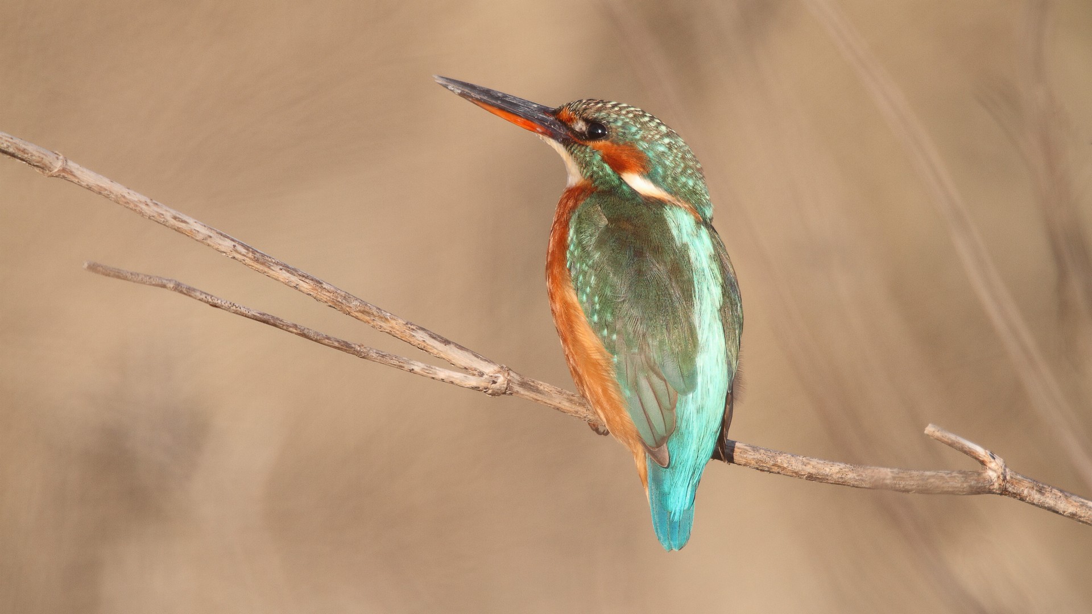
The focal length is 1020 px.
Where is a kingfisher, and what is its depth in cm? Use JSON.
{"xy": [638, 290], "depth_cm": 28.2}
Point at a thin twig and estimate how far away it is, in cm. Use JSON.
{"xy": [306, 331], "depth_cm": 22.9}
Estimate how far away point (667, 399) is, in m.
0.278
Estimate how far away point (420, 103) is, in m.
0.364
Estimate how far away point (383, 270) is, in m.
0.351
